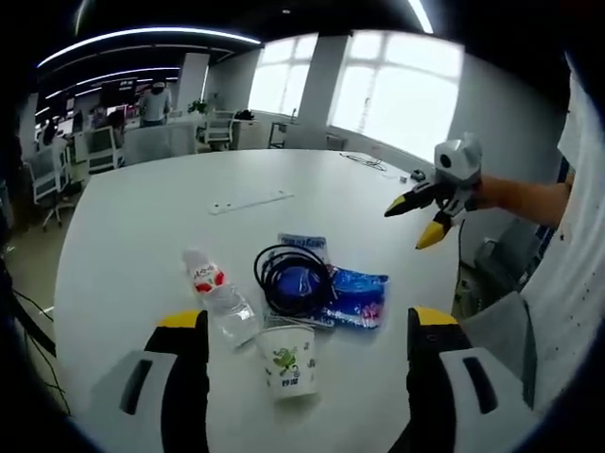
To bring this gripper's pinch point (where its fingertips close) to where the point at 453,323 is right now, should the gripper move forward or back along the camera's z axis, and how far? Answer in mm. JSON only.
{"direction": "back", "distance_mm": 54}

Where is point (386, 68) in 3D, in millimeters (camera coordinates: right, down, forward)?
(1053, -2112, 1912)

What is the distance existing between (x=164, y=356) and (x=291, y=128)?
1832 mm

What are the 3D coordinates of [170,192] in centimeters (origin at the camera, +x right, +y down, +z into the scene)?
(-42.3, -10.1, 50.2)

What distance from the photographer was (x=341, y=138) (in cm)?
264.6

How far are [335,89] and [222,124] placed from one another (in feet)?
6.117

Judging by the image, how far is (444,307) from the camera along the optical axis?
0.342 metres

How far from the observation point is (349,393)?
0.602ft

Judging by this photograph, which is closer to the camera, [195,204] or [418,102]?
[195,204]

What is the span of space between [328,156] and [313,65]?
2.458 meters

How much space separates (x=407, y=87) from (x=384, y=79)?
0.357 metres

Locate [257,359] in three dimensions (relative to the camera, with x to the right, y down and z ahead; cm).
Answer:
(-6.5, 17.2, 20.7)

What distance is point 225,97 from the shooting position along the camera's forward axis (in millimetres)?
4490

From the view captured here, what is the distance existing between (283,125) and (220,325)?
3230 millimetres

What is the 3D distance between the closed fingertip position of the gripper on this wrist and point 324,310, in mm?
176

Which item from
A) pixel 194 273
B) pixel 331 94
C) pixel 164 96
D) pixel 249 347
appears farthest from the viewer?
pixel 331 94

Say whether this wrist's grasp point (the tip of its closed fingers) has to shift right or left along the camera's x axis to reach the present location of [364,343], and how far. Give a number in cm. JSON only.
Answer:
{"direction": "right", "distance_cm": 8.8}

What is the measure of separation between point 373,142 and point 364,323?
2597mm

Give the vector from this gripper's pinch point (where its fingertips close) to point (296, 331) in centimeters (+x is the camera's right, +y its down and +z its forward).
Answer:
(-1.0, 6.8, 7.3)

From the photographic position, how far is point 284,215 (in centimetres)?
52.6

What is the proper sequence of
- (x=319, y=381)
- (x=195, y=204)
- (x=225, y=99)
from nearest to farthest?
(x=319, y=381)
(x=195, y=204)
(x=225, y=99)

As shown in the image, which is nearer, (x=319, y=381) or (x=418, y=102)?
(x=319, y=381)

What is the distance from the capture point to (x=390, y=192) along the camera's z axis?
3.207ft

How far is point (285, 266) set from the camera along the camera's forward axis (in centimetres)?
32.3

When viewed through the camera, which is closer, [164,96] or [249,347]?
[249,347]

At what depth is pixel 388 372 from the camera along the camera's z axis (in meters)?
0.213

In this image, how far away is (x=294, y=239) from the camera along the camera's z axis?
410mm
